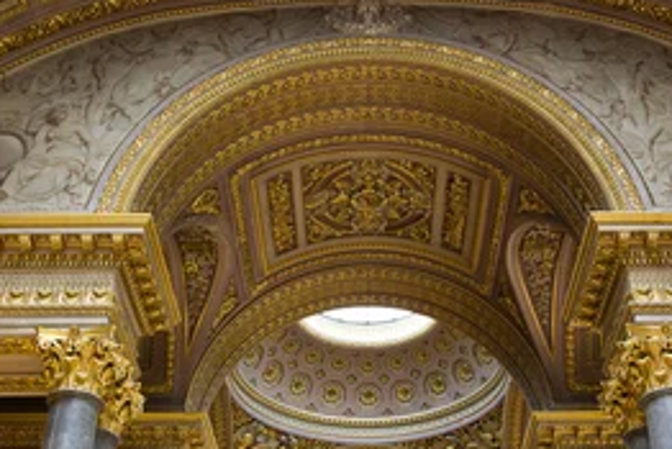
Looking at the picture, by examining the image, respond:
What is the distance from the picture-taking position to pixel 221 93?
40.4ft

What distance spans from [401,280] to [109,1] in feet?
20.7

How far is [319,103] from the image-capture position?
43.6 feet

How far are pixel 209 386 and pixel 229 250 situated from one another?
2.06 m

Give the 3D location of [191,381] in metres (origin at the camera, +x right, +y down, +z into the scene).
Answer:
(-2.03, 2.20, 15.11)

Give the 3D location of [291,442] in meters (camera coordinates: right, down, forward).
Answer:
(-0.92, 4.49, 22.10)

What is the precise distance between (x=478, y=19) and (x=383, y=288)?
5.07 m

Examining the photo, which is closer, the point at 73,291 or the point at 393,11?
the point at 73,291

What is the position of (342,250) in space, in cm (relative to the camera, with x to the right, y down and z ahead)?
(10, 38, 1609)

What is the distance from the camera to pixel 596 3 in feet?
41.7

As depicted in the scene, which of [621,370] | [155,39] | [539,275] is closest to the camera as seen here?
[621,370]

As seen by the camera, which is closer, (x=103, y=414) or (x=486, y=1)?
(x=103, y=414)

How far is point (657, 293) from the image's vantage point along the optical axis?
10.4m

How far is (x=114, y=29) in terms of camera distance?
12.8 meters

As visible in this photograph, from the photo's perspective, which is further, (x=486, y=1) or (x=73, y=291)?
(x=486, y=1)

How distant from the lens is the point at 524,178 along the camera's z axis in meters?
13.3

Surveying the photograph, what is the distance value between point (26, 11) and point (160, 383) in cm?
545

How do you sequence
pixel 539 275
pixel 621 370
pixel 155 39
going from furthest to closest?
pixel 539 275
pixel 155 39
pixel 621 370

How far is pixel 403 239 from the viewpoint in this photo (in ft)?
52.4

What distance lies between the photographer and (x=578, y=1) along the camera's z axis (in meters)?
12.7

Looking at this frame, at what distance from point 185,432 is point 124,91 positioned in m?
4.98

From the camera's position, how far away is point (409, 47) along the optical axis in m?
12.6

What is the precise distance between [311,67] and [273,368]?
11251 mm
